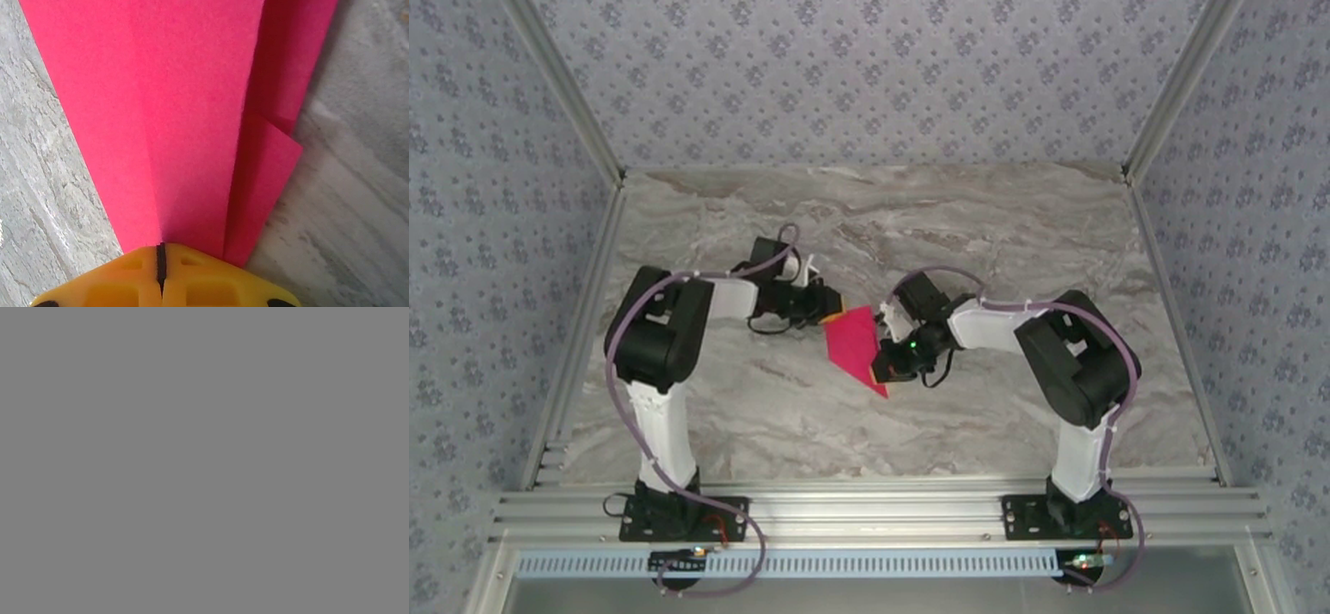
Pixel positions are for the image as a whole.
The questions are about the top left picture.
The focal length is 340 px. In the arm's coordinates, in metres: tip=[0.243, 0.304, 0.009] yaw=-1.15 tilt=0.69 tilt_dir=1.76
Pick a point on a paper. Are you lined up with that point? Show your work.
Paper: pixel (167, 58)
Where the gripper would land if lowered straight down: (168, 259)
Offset right in the image ~ 0.003 m
Offset up in the image ~ 0.056 m
Image right, in the arm's axes = (cos(yaw), sin(yaw)) = (cos(-1.15), sin(-1.15)) = (0.408, -0.913)
Image up, in the arm's axes = (-sin(yaw), cos(yaw)) = (0.913, 0.408)
Move = offset right * image right + offset up * image up = 0.003 * (0.408, -0.913) + 0.056 * (0.913, 0.408) = (0.052, 0.020) m
Goal = tip + move = (0.243, 0.304) + (0.052, 0.020) = (0.295, 0.324) m
Length of the move = sqrt(0.052**2 + 0.020**2) = 0.056 m
Lined up (within 0.02 m)? 0.056 >= 0.02, so no
